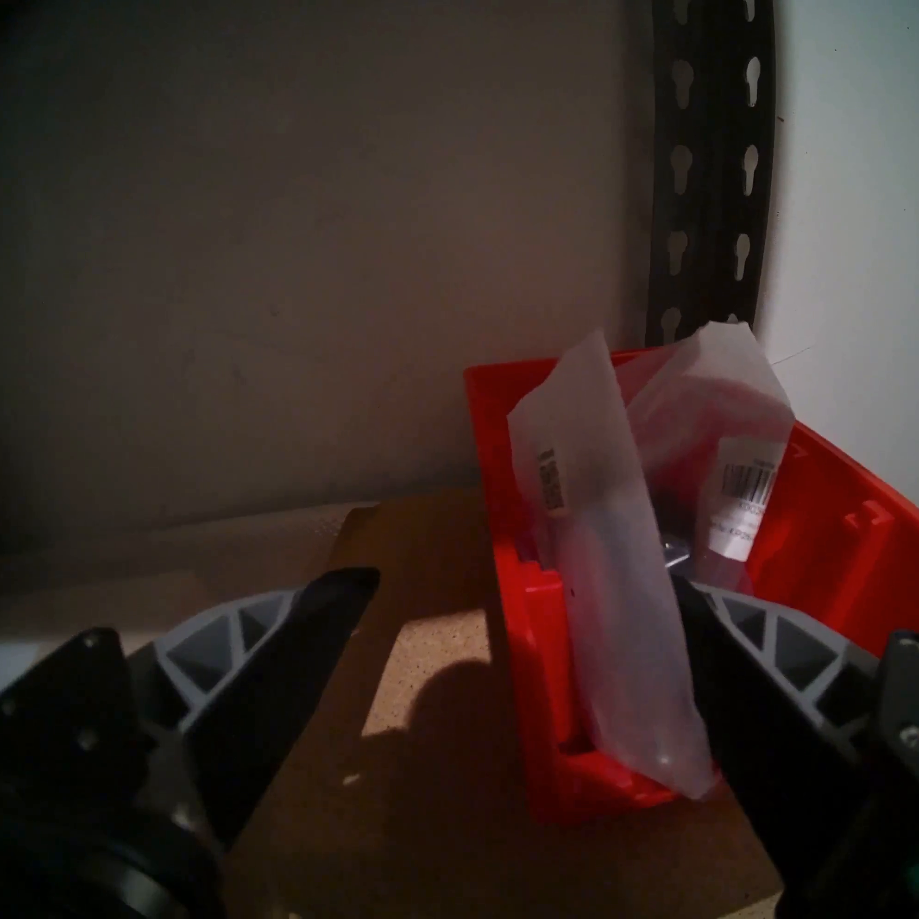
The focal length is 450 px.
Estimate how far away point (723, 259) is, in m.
0.20
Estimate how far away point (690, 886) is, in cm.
9.0
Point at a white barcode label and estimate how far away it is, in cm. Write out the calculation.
Position in the image: (739, 486)
Opposite edges: (718, 552), (753, 438)
Size in pixels = sqrt((753 - 718)^2 + (552 - 438)^2) = 119 px
Actual size: about 3.2 cm
Depth = focal length * actual size / size in pixels = 450 * 3.2 / 119 = 12.1 cm
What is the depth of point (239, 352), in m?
0.21
